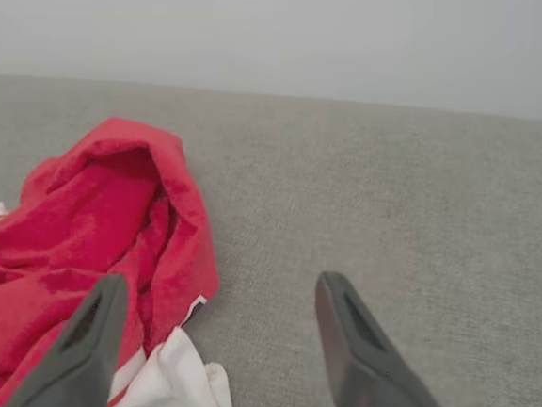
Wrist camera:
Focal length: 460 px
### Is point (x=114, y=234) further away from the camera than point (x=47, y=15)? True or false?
False.

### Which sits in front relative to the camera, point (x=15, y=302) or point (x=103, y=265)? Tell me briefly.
Point (x=15, y=302) is in front.

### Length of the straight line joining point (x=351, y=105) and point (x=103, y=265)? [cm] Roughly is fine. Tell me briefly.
Best guess: 28 cm.

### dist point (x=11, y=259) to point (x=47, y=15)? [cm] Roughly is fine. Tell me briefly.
~52 cm

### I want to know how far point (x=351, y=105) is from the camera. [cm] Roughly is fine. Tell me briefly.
Its depth is about 42 cm.

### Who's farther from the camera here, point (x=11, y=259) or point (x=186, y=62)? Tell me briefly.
Point (x=186, y=62) lies farther out.

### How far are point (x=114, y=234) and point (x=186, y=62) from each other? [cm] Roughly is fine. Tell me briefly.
The distance is about 44 cm.

